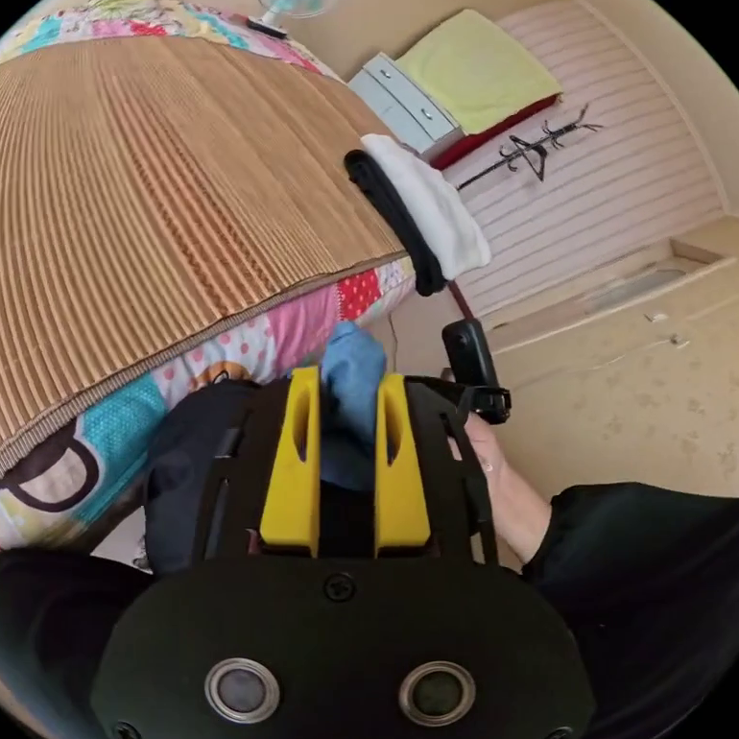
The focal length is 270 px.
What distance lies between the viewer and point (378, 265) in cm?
38.9

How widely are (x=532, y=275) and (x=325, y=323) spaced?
2525mm

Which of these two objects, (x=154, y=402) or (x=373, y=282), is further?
(x=373, y=282)

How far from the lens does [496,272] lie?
7.438 ft

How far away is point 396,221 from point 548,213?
7.120 ft

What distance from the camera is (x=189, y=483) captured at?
0.12 m

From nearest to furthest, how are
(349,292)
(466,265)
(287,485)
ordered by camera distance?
(287,485)
(349,292)
(466,265)

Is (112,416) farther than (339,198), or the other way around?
(339,198)

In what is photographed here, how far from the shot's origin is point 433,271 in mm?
553

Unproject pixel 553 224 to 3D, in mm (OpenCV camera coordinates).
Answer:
(1559, -1221, 1793)

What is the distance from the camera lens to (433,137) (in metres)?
1.47

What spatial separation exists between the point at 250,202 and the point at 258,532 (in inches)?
11.67

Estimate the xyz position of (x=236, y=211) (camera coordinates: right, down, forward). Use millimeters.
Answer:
(-128, -155, 219)

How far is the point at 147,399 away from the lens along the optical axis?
138mm

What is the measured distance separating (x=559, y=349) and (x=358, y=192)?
1.37 meters

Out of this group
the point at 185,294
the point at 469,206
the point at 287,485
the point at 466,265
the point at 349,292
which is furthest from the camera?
the point at 469,206

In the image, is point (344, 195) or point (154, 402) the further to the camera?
point (344, 195)

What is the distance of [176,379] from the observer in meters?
0.16

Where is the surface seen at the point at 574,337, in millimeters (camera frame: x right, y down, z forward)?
(1151, -185, 1268)

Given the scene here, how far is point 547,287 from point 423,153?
1558mm

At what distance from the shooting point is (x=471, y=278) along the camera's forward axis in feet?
7.84

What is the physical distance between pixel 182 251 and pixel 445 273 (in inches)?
20.16

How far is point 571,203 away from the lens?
5.330ft
